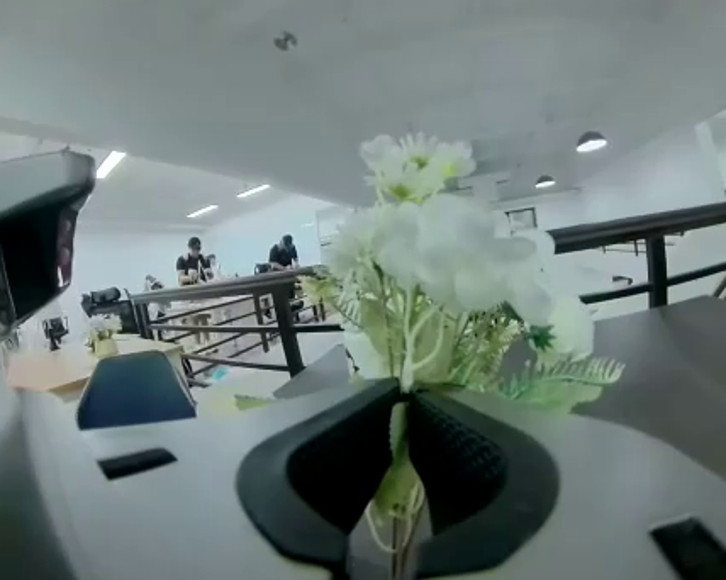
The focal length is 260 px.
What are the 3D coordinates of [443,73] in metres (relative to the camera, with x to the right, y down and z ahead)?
(1.054, -3.049, 2.734)

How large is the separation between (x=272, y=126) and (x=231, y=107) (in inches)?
25.08

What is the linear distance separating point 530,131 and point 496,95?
166.0 centimetres

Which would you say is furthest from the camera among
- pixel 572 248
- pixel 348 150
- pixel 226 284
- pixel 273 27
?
pixel 348 150

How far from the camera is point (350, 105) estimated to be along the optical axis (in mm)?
3405

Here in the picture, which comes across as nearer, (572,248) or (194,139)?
(572,248)

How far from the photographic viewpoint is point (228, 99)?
7.727 feet

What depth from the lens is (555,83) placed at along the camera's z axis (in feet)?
8.461

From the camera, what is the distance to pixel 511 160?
5385 mm

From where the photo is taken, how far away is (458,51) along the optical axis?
2.306 metres

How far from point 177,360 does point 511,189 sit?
23.541 feet

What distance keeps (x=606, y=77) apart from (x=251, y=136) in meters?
5.529

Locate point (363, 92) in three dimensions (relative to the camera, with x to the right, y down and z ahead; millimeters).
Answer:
(-77, -2873, 3116)

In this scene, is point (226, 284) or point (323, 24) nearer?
point (226, 284)

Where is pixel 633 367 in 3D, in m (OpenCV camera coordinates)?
(0.500, 0.171, 0.326)

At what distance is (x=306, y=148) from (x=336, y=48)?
1593 millimetres

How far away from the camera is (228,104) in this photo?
2.392 metres

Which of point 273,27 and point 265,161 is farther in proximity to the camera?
point 265,161

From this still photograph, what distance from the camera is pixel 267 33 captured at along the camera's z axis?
1874mm

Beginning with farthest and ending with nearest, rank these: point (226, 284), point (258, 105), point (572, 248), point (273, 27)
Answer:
1. point (258, 105)
2. point (273, 27)
3. point (226, 284)
4. point (572, 248)

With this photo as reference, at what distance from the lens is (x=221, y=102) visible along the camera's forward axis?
2.319 m

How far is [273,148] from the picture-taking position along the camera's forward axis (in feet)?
10.404

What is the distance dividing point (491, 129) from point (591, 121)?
2182 millimetres
